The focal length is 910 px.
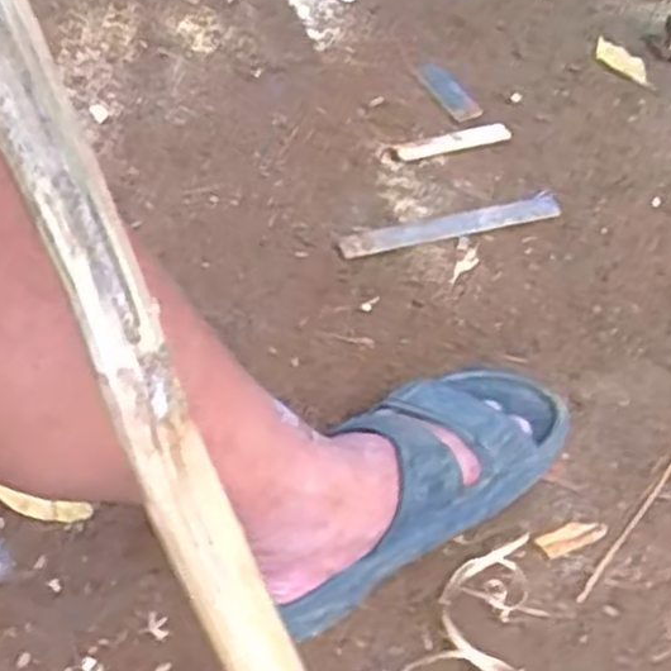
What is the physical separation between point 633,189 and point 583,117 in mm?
129

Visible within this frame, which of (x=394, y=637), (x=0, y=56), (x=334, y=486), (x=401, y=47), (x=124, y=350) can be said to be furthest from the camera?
(x=401, y=47)

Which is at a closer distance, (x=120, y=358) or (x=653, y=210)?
(x=120, y=358)

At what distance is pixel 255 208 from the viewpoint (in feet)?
3.02

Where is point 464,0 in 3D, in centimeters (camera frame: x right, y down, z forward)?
(17.2, -45.0, 120.9)

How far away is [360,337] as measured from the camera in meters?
0.80

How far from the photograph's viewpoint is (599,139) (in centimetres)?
100.2

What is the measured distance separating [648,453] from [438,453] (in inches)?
8.51

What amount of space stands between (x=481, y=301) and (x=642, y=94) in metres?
0.41

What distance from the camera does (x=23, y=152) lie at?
0.796 feet

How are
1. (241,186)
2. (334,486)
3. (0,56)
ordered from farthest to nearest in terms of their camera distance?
(241,186) > (334,486) > (0,56)

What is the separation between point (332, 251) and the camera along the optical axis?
2.890 feet

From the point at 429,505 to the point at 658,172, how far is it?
54.3 cm

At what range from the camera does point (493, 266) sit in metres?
0.88

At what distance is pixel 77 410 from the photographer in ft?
1.36

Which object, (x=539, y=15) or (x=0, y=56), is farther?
(x=539, y=15)

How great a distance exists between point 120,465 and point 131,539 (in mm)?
247

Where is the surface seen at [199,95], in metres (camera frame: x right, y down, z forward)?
(-0.155, -0.273, 1.020)

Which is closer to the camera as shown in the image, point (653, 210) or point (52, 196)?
point (52, 196)

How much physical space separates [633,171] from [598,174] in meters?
0.04

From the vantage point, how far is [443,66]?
1098 millimetres

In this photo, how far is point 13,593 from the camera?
0.63 m

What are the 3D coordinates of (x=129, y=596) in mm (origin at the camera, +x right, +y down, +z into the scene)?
(-141, 179, 630)
